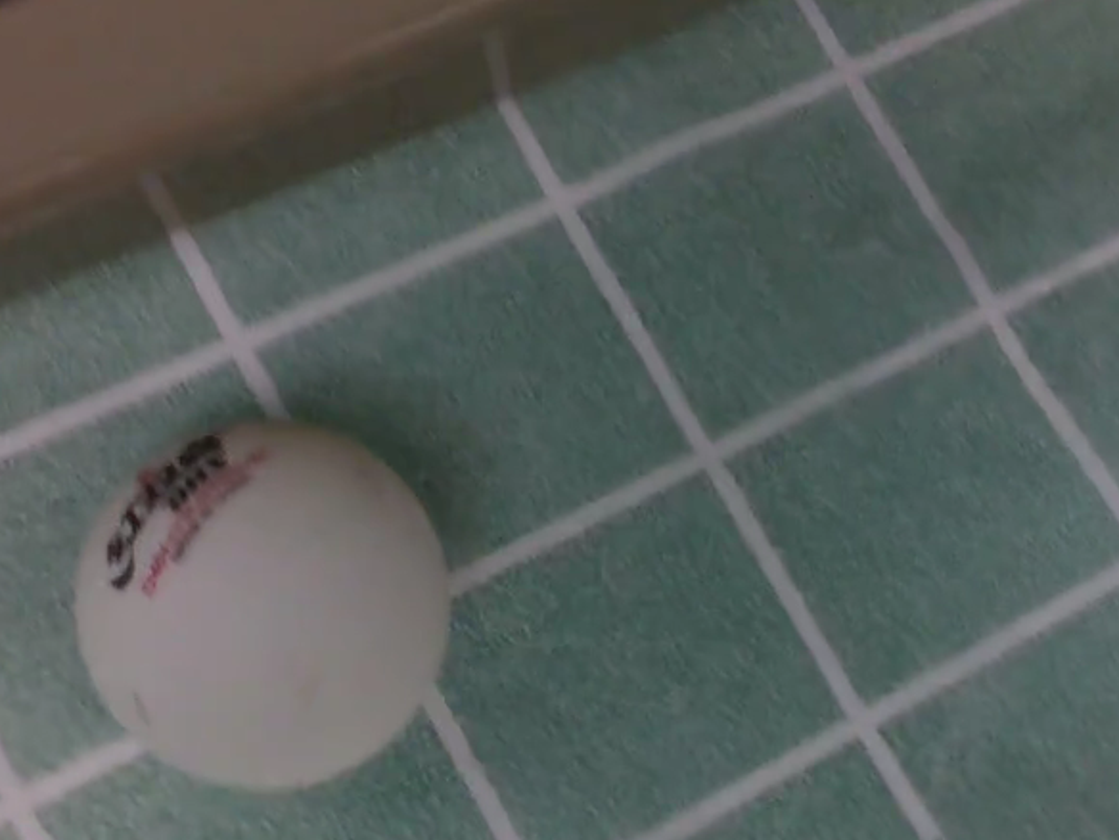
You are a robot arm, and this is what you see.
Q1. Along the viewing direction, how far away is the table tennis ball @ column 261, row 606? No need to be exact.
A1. About 18 cm

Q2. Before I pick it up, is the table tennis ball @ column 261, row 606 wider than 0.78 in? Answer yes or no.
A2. Yes

